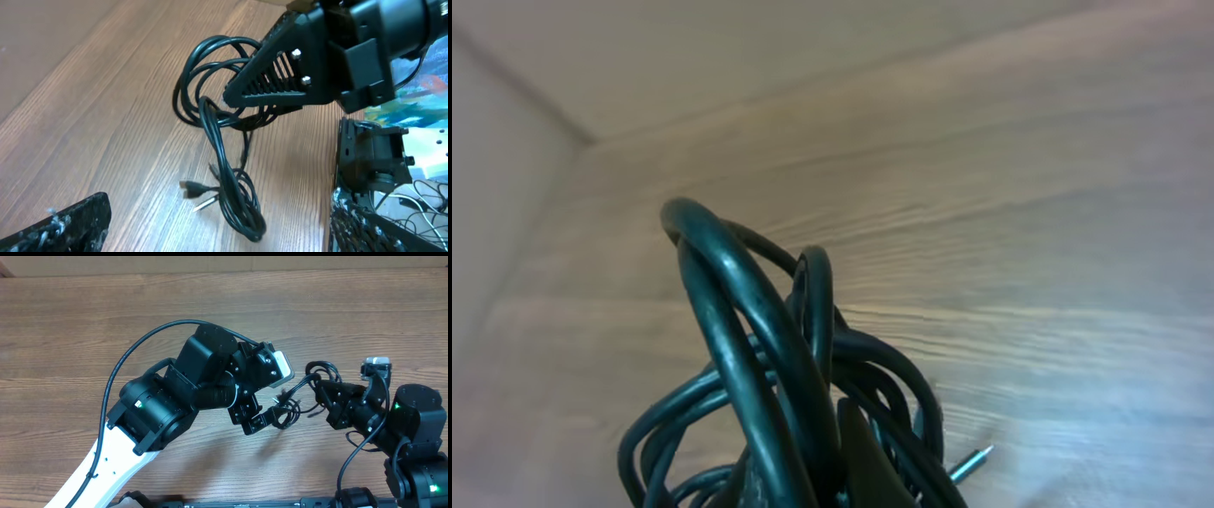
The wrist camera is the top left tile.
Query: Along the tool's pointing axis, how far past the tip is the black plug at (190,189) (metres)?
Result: Counting only the direction the gripper points, the black plug at (190,189) is ahead of the jaw tips by 0.282 m.
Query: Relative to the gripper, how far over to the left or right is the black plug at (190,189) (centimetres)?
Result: For the fingers to line up with the black plug at (190,189), the hand should shift 6.8 cm to the left.
